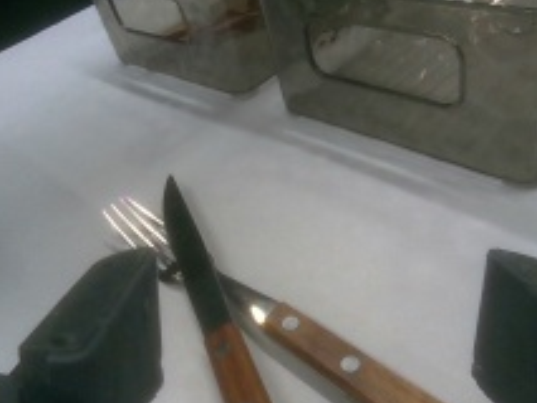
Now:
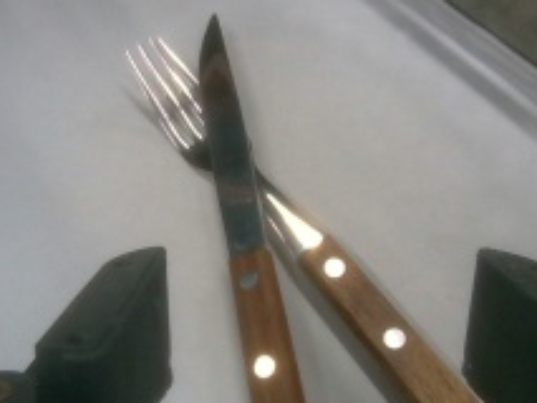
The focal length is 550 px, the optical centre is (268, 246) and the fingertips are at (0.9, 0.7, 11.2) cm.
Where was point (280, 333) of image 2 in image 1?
[253, 380]
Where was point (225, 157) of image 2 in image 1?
[190, 266]
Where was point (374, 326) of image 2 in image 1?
[331, 358]
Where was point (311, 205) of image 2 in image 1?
[267, 289]
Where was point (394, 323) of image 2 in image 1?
[348, 353]
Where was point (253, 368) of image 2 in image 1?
out of view
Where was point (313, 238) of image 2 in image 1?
[270, 307]
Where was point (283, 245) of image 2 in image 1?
[248, 324]
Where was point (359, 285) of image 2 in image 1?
[313, 331]
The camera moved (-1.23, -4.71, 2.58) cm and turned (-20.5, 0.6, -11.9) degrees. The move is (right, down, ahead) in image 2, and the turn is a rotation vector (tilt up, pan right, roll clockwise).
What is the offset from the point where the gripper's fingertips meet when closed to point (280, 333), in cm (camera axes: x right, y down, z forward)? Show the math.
In image 1: (253, 380)
Lens distortion: small
With the camera's turn undone = (253, 380) rotated by (20.5, -0.6, 11.9) degrees = (241, 175)
Disparity in y = 175 − 333 = -158 px
Pixels from centre = 175 − 246 = -71 px
Depth = (focal length × move down − pixels from centre × move ahead) ÷ disparity = (550 × (-4.71) − (-71) × 2.58) ÷ (-158) = (-2590.5 − (-183.18)) ÷ (-158) = -2407.32 ÷ (-158) = 15.2 cm
Right of the camera = (x − centre x) × depth ÷ focal length = (280 − 268) × 15.2 ÷ 550 = 0.3 cm
Down from the camera = (y − centre y) × depth ÷ focal length = (333 − 246) × 15.2 ÷ 550 = 2.4 cm
Offset = (right, down, depth) − fingertips = (0.3, 2.4, 15.2) − (0.9, 0.7, 11.2) = (-0.6, 1.7, 4.0) cm
Between the fingers? no
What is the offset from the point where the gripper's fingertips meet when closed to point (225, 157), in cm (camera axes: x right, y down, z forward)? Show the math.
In image 1: (190, 266)
Lens distortion: small
With the camera's turn undone = (190, 266) rotated by (20.5, -0.6, 11.9) degrees = (198, 45)
Disparity in y = 45 − 157 = -112 px
Pixels from centre = 45 − 246 = -201 px
Depth = (focal length × move down − pixels from centre × move ahead) ÷ disparity = (550 × (-4.71) − (-201) × 2.58) ÷ (-112) = (-2590.5 − (-518.58)) ÷ (-112) = -2071.92 ÷ (-112) = 18.5 cm
Right of the camera = (x − centre x) × depth ÷ focal length = (225 − 268) × 18.5 ÷ 550 = -1.4 cm
Down from the camera = (y − centre y) × depth ÷ focal length = (157 − 246) × 18.5 ÷ 550 = -3.0 cm
Offset = (right, down, depth) − fingertips = (-1.4, -3.0, 18.5) − (0.9, 0.7, 11.2) = (-2.3, -3.7, 7.3) cm
Between the fingers? no
